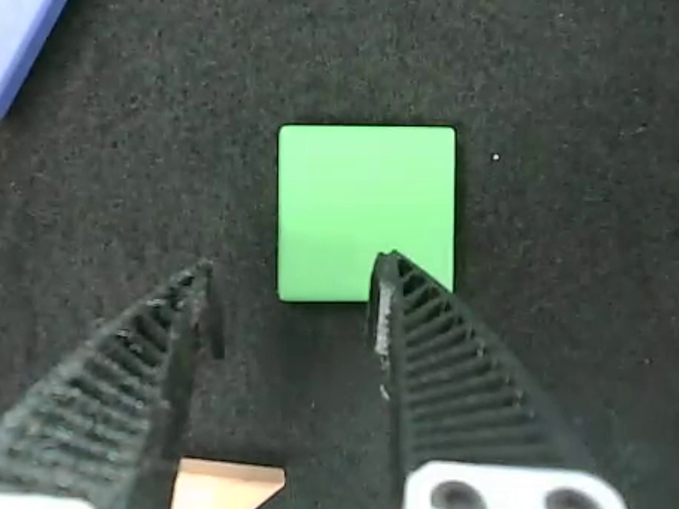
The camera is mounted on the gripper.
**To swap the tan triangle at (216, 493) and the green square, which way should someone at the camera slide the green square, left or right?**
left

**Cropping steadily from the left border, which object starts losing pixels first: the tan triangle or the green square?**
the tan triangle

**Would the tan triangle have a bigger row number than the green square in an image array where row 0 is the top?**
yes

